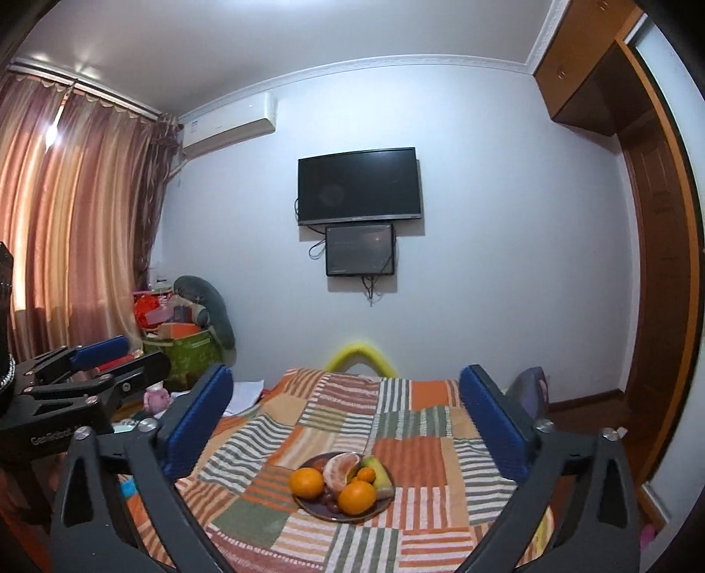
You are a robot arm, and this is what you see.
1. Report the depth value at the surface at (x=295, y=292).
Approximately 1702 millimetres
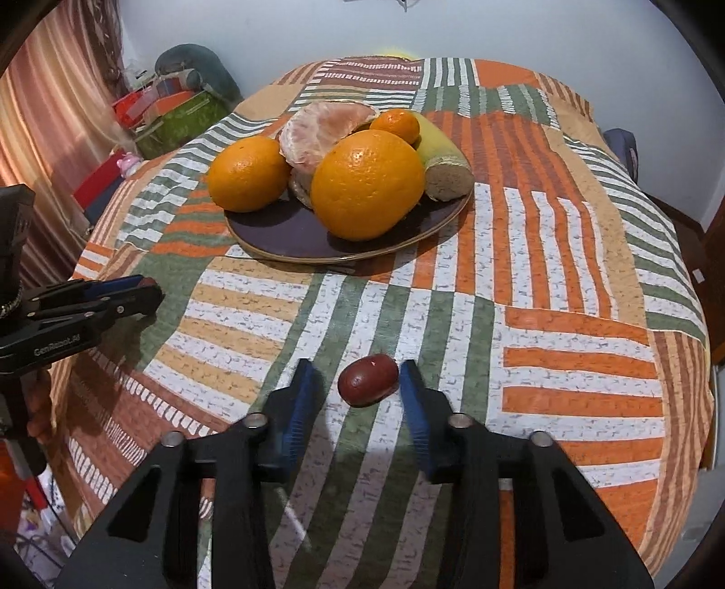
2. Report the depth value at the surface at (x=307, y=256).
Approximately 160 millimetres
